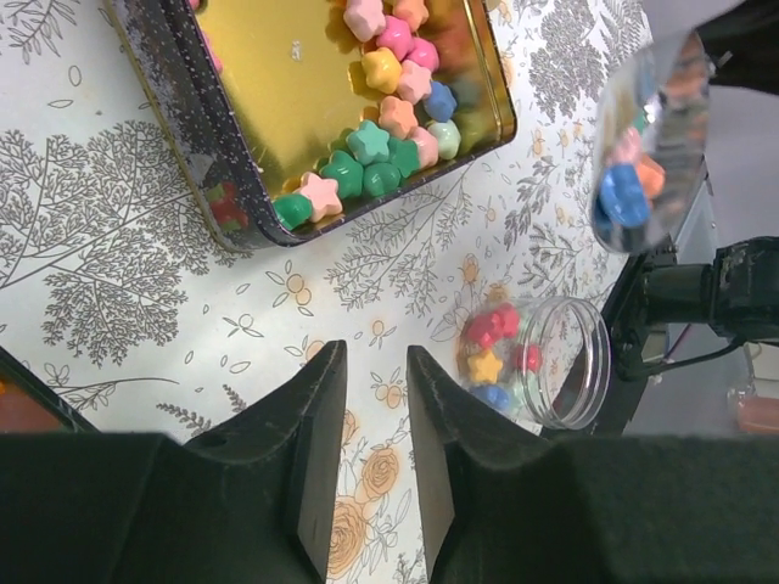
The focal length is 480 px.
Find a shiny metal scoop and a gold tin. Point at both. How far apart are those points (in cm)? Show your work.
Shiny metal scoop: pixel (670, 127), depth ≈ 19.8 cm
Gold tin: pixel (285, 90), depth ≈ 22.9 cm
Offset in the image plane ≈ 17.0 cm
Depth offset = 22.9 − 19.8 = 3.1 cm
Distance = √(offset in the image plane² + depth offset²) = √(17.0² + 3.1²) = 17.3 cm
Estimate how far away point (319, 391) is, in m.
0.102
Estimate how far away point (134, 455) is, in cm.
3.3
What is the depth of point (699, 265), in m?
0.475
